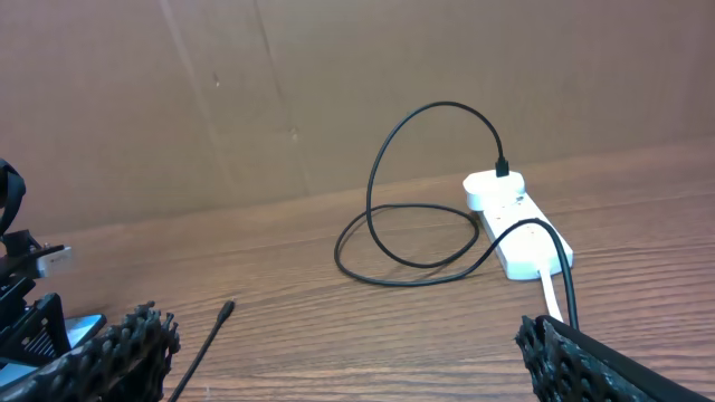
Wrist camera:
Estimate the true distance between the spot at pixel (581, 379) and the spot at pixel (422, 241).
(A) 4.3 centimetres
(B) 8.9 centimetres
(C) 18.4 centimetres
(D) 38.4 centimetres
D
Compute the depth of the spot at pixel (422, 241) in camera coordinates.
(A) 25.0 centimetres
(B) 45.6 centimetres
B
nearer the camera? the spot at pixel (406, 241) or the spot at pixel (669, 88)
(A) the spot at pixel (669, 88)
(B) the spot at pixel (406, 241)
B
